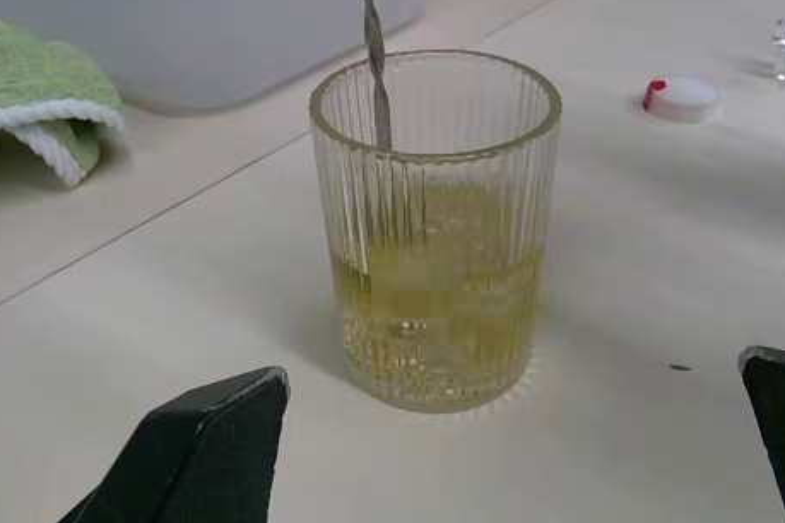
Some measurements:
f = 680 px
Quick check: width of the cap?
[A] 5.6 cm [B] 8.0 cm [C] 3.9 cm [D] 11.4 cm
C
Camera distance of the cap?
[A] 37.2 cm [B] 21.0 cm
A
